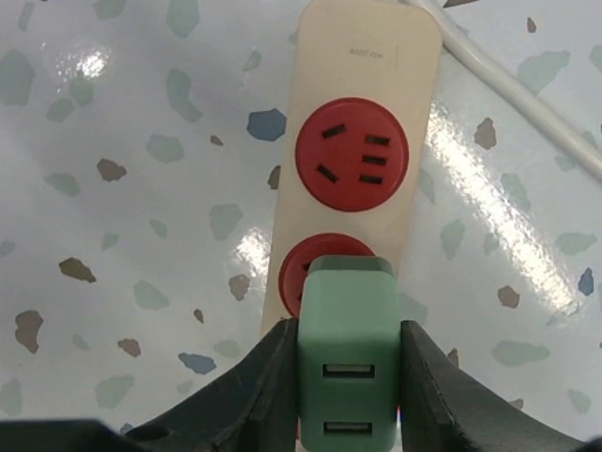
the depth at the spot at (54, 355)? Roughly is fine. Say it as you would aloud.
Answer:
Twenty-four centimetres
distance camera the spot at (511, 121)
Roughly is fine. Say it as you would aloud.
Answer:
Twenty centimetres
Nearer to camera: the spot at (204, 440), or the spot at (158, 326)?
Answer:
The spot at (204, 440)
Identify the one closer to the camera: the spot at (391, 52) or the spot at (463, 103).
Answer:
The spot at (391, 52)
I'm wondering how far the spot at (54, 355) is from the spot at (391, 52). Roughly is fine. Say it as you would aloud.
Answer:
Nineteen centimetres
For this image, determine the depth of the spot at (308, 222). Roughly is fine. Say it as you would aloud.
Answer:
Eighteen centimetres
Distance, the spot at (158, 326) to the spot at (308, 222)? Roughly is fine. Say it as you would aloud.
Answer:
Nine centimetres
